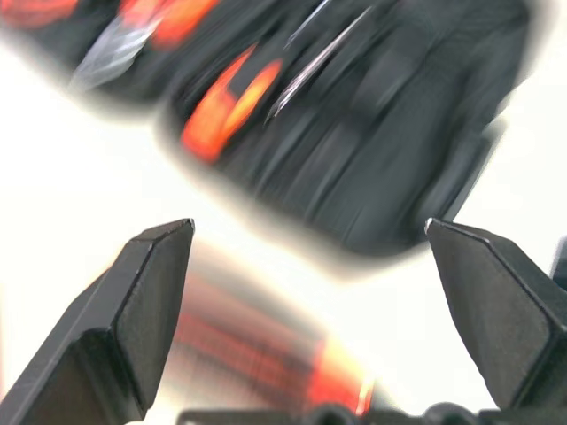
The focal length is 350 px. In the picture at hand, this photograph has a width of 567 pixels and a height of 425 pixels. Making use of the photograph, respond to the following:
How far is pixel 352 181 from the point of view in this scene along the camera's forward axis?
172mm

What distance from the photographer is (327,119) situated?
0.18m

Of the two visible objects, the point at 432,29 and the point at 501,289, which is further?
the point at 432,29

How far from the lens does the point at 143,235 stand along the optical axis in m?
0.08

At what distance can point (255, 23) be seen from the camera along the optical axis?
188 mm

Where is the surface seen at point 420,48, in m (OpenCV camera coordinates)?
(0.083, -0.101, 0.210)

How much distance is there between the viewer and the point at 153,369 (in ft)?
0.23

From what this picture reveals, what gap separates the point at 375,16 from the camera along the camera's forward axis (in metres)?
0.21

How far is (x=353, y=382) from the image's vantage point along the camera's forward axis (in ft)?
0.43

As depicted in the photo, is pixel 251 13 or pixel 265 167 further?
pixel 251 13

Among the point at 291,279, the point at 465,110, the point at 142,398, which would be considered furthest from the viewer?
the point at 465,110

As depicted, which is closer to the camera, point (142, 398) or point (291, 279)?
point (142, 398)

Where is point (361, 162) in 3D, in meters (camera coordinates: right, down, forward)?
(0.040, -0.026, 0.178)

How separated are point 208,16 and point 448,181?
0.15m

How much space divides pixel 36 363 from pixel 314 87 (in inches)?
6.67

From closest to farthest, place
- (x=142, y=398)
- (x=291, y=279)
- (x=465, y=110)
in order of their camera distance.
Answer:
(x=142, y=398) → (x=291, y=279) → (x=465, y=110)

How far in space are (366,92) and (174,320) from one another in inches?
5.79

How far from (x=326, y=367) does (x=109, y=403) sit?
0.09 m

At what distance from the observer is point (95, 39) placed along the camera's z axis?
0.17 metres

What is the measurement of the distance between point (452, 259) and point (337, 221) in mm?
77

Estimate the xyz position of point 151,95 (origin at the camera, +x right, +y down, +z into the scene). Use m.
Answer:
(-0.061, -0.056, 0.163)

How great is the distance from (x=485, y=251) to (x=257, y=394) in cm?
9.1

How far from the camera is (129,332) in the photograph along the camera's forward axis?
0.06 metres
